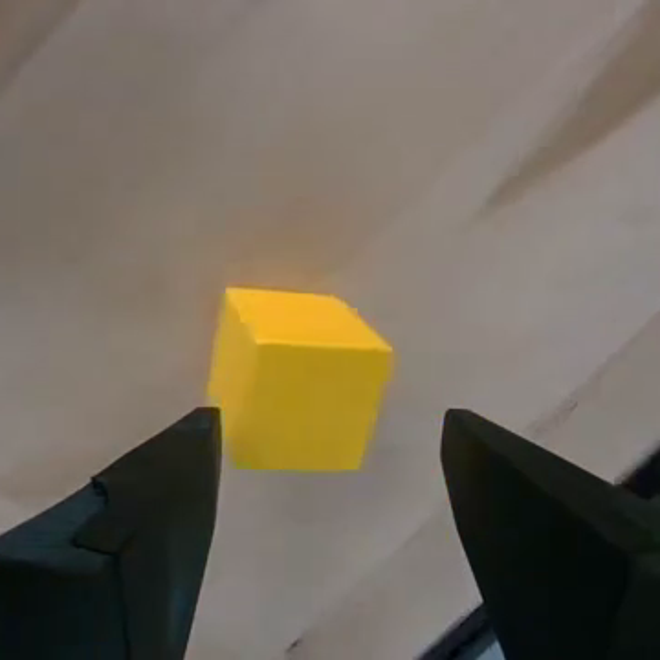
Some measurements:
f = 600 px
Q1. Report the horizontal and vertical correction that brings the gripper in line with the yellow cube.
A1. left 0.7cm, up 1.6cm

